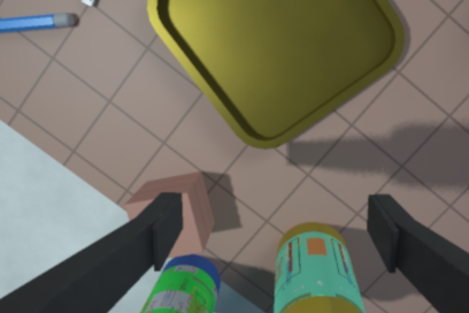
> Determine whether the tray located at x=276, y=16 is within 7 centimetres of the end-effector fingertips. (yes/no)
no
> To center the pencil located at x=5, y=24 on the gripper's axis, what sideways and vertical motion is required? A rough figure will do.
About 17 centimetres to the left and 8 centimetres up.
> Lateral shift needed to align the end effector with the surface at x=100, y=222? A rough figure will do.
Should be 13 centimetres to the left.
> Tell me how much farther the gripper must advance to line up with the pencil located at x=5, y=24. A rough figure will do.
Approximately 10 centimetres.
> Check whether the cube located at x=192, y=210 lies right of the TCP. (yes/no)
no
> up or down in the picture so the gripper points at the surface at x=100, y=222
The gripper should go down.
> How far ahead along the tool axis is the cube located at x=192, y=210 from the TCP? A rough figure will do.
I'd say 7 centimetres.
